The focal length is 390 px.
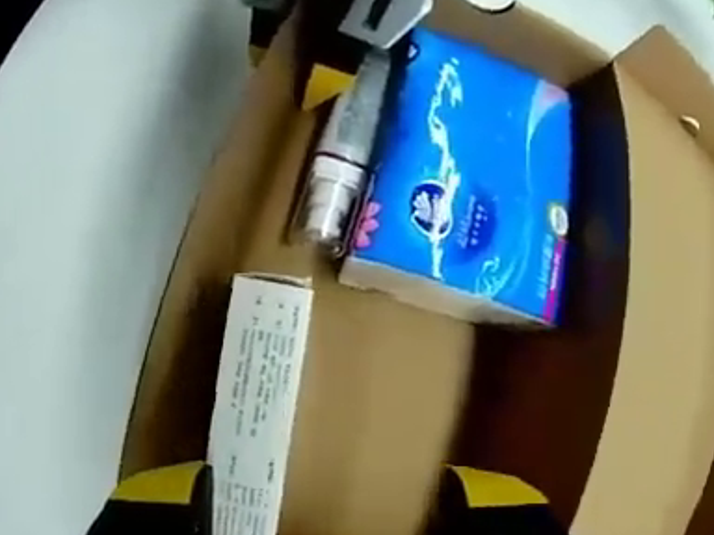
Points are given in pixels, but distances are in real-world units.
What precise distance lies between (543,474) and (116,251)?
0.234 meters

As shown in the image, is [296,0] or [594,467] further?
[296,0]

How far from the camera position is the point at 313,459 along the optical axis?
0.180 metres

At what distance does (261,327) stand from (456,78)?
0.146 meters

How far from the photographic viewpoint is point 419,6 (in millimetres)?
131

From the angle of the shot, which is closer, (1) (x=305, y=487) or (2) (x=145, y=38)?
(1) (x=305, y=487)

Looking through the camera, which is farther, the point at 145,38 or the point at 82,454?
the point at 145,38

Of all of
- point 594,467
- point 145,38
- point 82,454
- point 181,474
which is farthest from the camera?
point 145,38

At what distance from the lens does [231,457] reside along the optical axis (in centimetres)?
10.5

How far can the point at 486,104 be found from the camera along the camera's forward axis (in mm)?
169

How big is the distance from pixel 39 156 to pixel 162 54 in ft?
0.349

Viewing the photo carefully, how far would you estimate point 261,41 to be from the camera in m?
0.166

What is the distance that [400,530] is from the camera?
180 mm

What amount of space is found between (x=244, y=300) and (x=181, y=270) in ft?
0.072

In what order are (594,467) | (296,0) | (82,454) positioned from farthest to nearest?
(82,454) > (296,0) > (594,467)

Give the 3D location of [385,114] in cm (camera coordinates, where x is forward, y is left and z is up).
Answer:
(18.0, -1.5, 7.4)

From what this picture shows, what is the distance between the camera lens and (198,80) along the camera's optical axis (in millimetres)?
212

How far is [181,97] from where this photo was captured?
20.7cm

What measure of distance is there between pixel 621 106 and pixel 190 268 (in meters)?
0.203

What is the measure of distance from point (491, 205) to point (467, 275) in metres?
0.033

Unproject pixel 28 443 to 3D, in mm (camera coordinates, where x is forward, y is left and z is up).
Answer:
(150, 188, -100)

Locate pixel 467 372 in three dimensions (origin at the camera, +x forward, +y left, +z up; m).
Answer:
(0.202, -0.061, -0.056)

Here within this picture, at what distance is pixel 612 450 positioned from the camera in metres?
0.114
